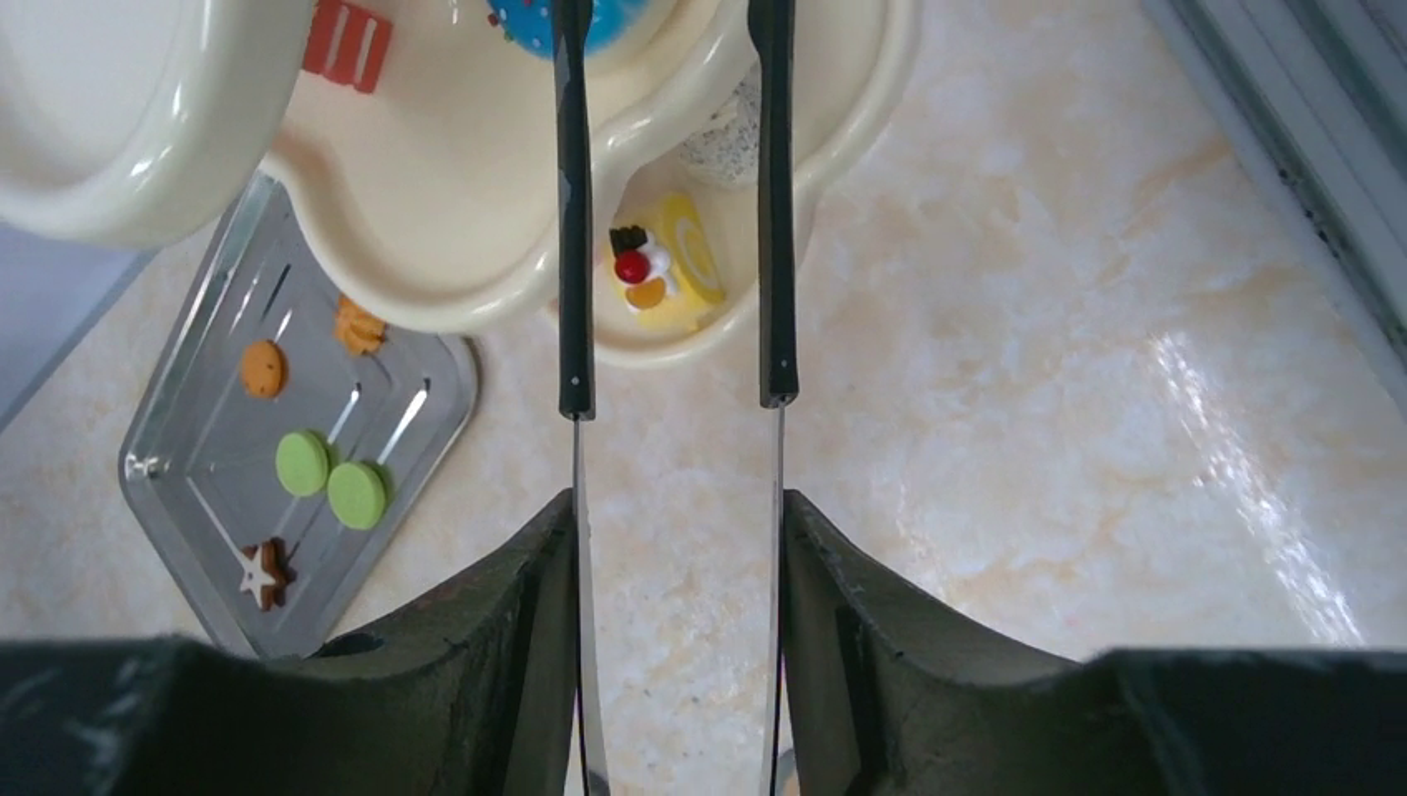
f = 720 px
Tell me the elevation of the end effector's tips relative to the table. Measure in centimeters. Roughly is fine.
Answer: ~19 cm.
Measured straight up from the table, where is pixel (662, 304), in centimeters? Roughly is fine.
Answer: ~5 cm.
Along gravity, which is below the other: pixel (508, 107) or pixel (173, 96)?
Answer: Pixel (508, 107).
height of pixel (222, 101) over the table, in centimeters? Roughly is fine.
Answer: ~24 cm.
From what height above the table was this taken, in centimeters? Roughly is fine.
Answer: ~32 cm.
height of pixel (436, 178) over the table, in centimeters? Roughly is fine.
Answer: ~13 cm.
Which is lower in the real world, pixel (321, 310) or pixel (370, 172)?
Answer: Pixel (321, 310).
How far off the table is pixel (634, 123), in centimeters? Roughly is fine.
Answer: ~14 cm.
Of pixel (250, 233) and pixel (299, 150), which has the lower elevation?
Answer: Pixel (250, 233).
